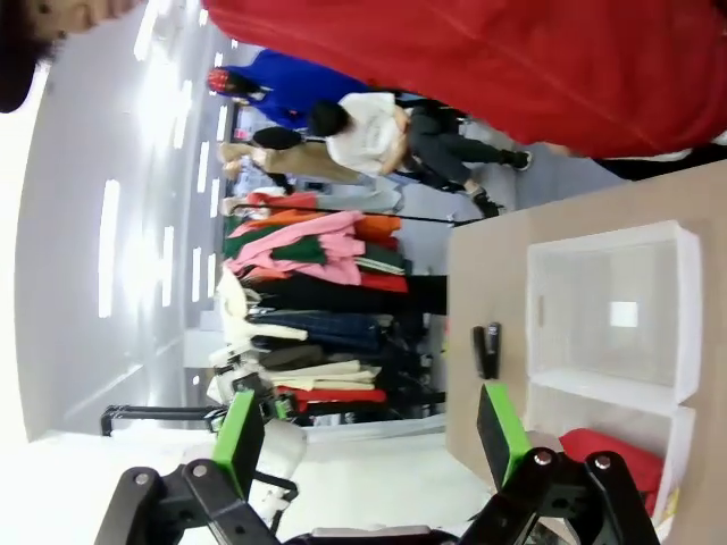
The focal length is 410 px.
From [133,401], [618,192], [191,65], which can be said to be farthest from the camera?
[191,65]

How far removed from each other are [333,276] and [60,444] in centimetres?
150.9

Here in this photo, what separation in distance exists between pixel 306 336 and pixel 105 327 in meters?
1.673

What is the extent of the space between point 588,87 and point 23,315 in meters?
2.178

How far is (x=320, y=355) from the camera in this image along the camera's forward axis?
1.936 meters

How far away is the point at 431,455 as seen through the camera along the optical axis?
1531mm

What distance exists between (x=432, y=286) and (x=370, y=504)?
108.3 centimetres

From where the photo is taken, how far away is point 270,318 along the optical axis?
189.9cm

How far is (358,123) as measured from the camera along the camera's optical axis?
88.29 inches

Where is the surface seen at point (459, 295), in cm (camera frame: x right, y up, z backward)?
(21.4, -3.7, -95.1)

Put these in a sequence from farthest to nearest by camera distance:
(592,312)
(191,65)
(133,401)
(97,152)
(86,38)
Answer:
(191,65), (133,401), (97,152), (86,38), (592,312)

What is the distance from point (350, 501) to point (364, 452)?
0.708 feet

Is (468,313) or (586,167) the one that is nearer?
(468,313)

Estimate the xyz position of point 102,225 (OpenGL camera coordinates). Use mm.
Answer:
(-1839, 380, -2433)

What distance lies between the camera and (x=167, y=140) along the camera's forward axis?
3774mm

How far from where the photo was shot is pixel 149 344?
3462 mm

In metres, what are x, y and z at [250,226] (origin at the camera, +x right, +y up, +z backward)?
(-0.555, 0.253, -1.881)

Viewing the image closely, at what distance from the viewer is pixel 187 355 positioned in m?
5.058

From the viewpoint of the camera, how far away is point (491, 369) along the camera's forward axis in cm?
80.4

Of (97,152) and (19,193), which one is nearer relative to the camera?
(19,193)

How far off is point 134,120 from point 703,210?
11.748 ft

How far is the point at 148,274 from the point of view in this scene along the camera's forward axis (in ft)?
11.355
